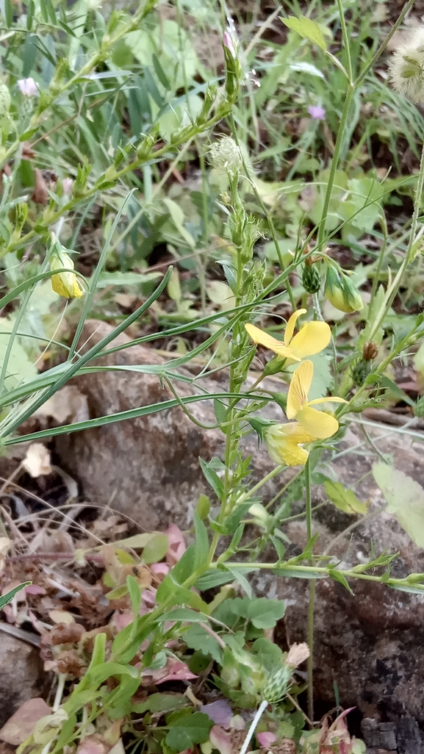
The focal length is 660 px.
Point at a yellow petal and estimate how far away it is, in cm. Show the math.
Position in the image: (299, 388)
Edge pixels: (289, 418), (308, 360)
Apparent span = √((308 - 289)² + (418 - 360)²) = 61 px
Real span ≈ 2.2 cm
Distance from the camera = focal length · real span / apparent span = 660 · 2.2 / 61 = 23.8 cm
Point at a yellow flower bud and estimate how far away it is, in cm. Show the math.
Position in the image: (62, 276)
Edge pixels: (53, 234), (72, 297)
Apparent span = √((72 - 53)² + (297 - 234)²) = 66 px
Real span ≈ 2.8 cm
Distance from the camera = focal length · real span / apparent span = 660 · 2.8 / 66 = 28.0 cm
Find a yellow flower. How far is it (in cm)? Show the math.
Position in the image: (295, 342)
Edge pixels: (252, 339), (331, 338)
Apparent span = √((331 - 252)² + (339 - 338)²) = 79 px
Real span ≈ 2.9 cm
Distance from the camera = focal length · real span / apparent span = 660 · 2.9 / 79 = 24.2 cm
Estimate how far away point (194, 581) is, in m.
0.273
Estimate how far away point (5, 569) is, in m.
0.350
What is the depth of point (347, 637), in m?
0.345
